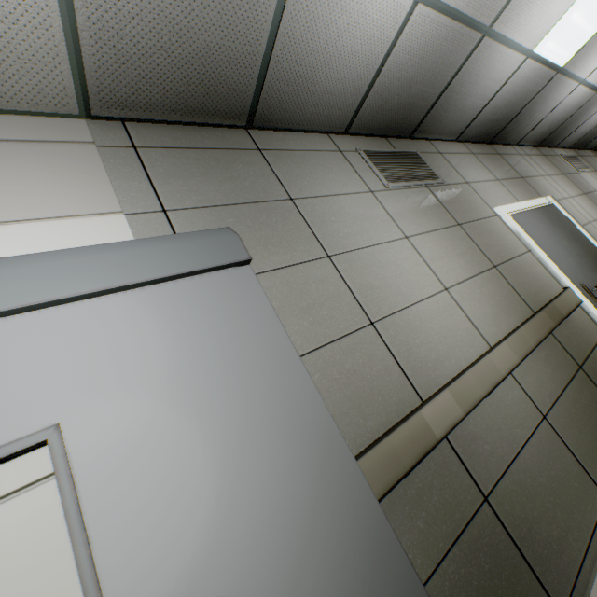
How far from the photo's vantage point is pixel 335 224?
2.04 m

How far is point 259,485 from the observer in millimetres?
1010

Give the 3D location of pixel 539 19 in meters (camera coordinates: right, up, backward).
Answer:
(2.19, 2.54, -2.71)

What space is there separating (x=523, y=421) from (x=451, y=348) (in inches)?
22.6

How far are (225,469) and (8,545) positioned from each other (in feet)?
1.87

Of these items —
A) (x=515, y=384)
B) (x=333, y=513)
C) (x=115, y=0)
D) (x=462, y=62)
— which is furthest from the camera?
(x=462, y=62)

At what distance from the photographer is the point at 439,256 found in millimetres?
2338

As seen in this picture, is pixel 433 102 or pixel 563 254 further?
pixel 563 254

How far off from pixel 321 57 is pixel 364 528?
8.57ft

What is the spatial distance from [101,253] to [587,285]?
4.28 metres

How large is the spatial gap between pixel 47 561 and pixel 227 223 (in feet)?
4.74

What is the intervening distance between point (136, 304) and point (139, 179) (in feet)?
2.66

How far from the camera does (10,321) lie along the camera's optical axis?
97 centimetres

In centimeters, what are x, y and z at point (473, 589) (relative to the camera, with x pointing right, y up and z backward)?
(70, -116, -119)

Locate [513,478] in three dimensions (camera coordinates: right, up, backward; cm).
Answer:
(110, -93, -153)

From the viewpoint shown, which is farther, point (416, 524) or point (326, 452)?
point (416, 524)

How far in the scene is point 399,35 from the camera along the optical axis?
7.10ft

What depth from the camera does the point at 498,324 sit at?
2182mm

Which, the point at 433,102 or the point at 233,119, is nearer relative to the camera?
the point at 233,119

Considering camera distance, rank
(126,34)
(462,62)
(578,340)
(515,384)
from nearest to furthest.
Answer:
(126,34) → (515,384) → (578,340) → (462,62)

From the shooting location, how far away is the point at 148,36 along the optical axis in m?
1.47

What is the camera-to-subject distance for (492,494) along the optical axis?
4.72 feet

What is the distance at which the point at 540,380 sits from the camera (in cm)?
204
